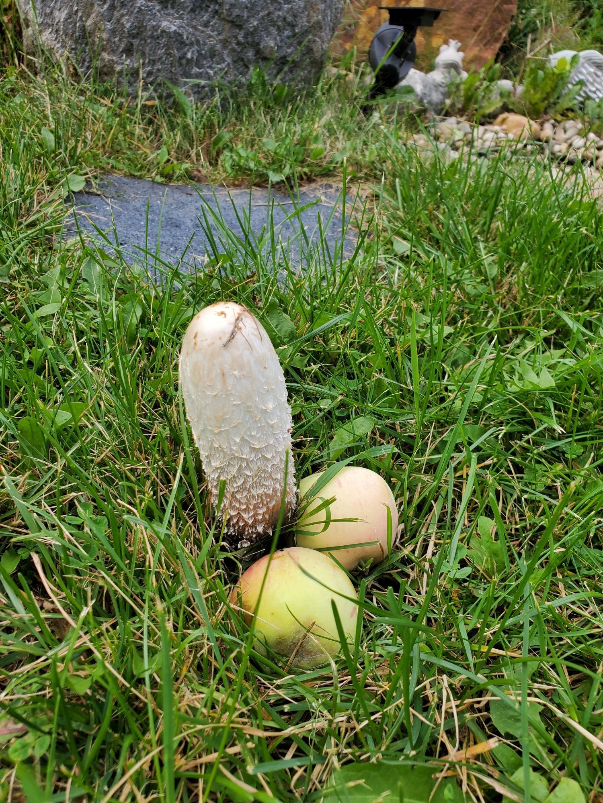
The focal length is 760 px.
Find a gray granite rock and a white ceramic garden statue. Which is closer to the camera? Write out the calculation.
Gray granite rock: pixel (215, 224), depth ≈ 103.9 cm
White ceramic garden statue: pixel (438, 76), depth ≈ 172.0 cm
Comparison: 103.9 < 172.0
Closer: gray granite rock
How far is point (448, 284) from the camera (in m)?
0.961
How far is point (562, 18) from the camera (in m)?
2.015
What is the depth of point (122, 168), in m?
1.131
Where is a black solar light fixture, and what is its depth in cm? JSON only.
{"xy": [397, 45], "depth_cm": 143.9}
